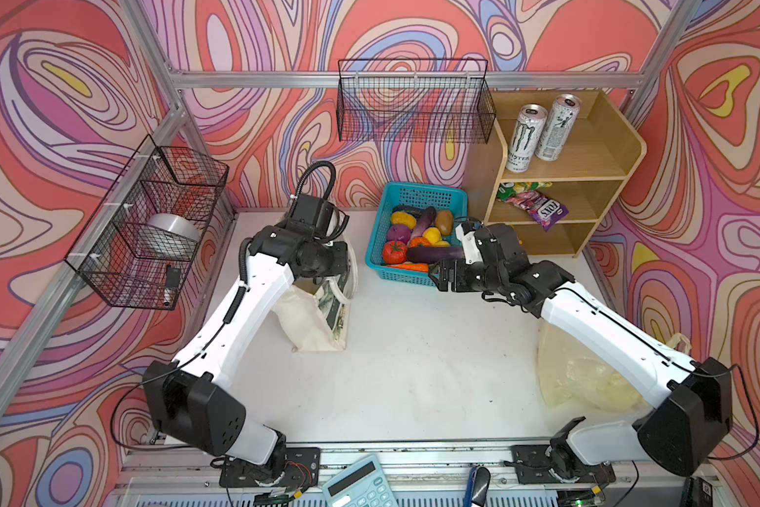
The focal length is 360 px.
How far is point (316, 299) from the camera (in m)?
0.73
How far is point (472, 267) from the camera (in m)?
0.70
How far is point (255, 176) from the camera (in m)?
1.18
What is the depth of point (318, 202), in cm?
60.6
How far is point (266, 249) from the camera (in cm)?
52.9
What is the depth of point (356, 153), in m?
1.12
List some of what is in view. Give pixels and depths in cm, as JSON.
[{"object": "teal plastic basket", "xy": [453, 199], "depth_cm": 117.2}, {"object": "orange toy carrot", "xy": [408, 266], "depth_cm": 100.2}, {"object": "green snack packet", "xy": [506, 190], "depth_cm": 97.2}, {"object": "yellow toy lemon", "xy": [434, 235], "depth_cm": 110.2}, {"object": "red toy tomato", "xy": [394, 252], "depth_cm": 104.8}, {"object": "white Monster can", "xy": [525, 137], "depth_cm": 79.2}]
